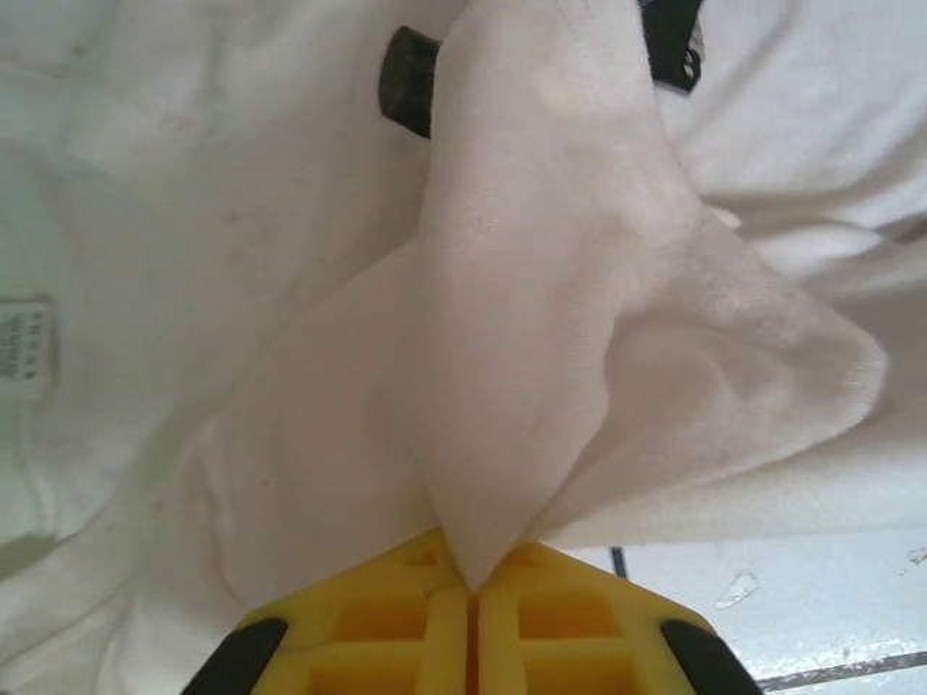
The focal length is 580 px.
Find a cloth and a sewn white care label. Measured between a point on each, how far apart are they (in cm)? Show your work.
Cloth: at (349, 333), depth ~ 16.4 cm
Sewn white care label: at (26, 322), depth ~ 18.9 cm
Gap across the image ~ 11.3 cm
Depth gap = 18.9 - 16.4 = 2.5 cm
Straight-line distance = sqrt(gap across the image**2 + depth gap**2) = sqrt(11.3**2 + 2.5**2) = 11.6 cm
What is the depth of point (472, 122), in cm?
11.4
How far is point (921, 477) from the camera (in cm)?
14.7
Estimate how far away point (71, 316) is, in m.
0.19
